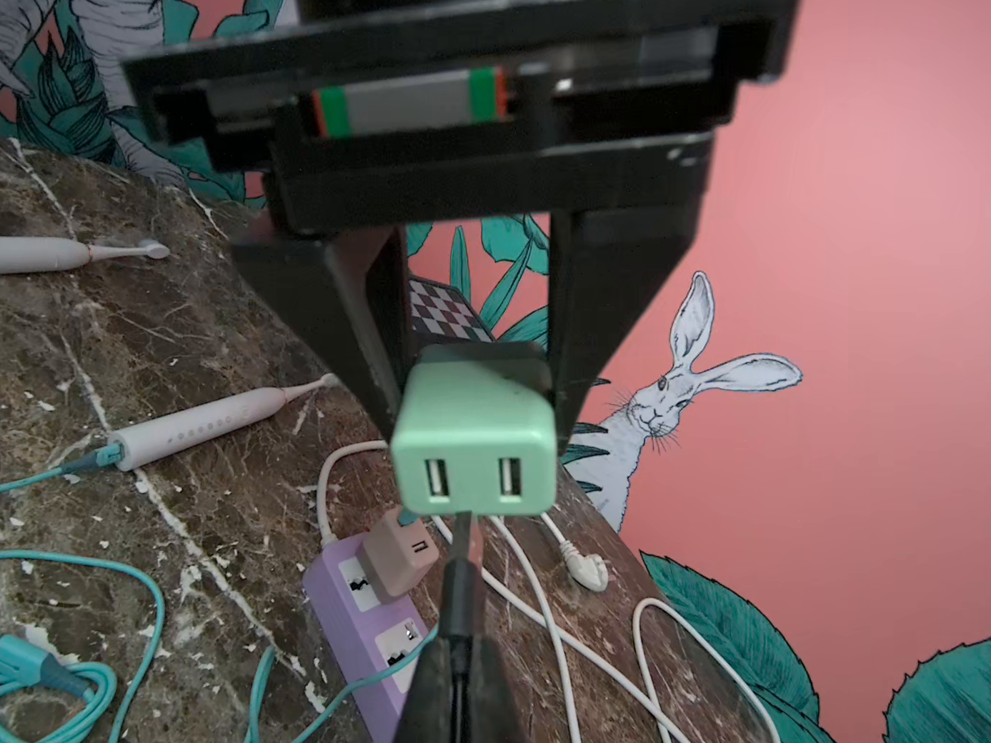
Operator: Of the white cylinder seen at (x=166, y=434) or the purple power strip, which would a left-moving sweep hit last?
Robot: The white cylinder.
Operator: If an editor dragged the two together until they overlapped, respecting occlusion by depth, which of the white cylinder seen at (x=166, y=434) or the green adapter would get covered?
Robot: The white cylinder.
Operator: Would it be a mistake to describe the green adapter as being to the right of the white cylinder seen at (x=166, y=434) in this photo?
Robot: No.
